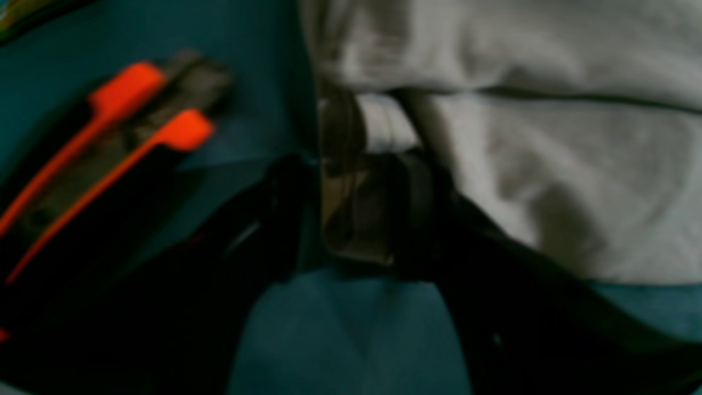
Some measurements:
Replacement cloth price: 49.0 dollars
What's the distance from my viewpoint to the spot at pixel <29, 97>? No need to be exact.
~4 inches
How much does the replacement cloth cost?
The replacement cloth costs 49.0 dollars.
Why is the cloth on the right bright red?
The cloth on the right isn't red; it's grey.
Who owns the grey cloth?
I can't tell from the photo who owns the cloth.
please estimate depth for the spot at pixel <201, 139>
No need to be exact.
~4 inches
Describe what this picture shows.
A blurry close-up shows dark gripper fingers at a fold of grey cloth on a dark blue-green surface, with an orange and black object on the left.
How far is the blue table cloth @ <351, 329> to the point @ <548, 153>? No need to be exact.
~4 inches
